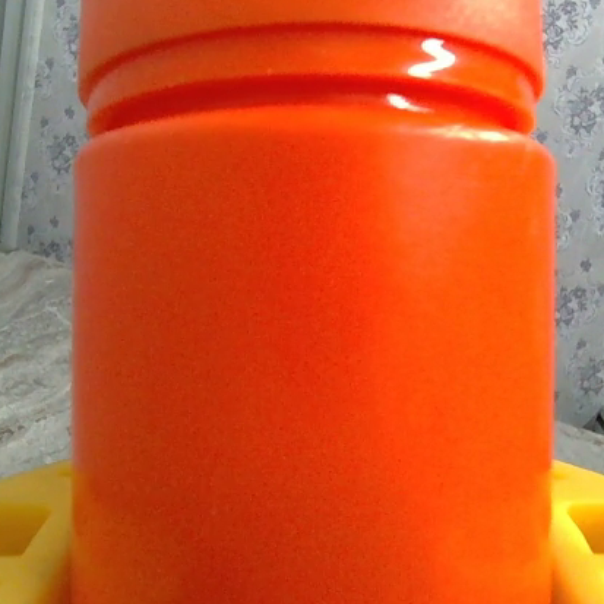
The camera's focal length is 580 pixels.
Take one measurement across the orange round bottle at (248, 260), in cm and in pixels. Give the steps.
Actual size ≈ 4.6 cm
Edge pixels: (76, 260), (555, 260)
Size in pixels = 555 - 76 = 479 px
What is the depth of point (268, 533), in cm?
4.7
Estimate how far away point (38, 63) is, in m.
0.622
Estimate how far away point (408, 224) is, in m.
0.046
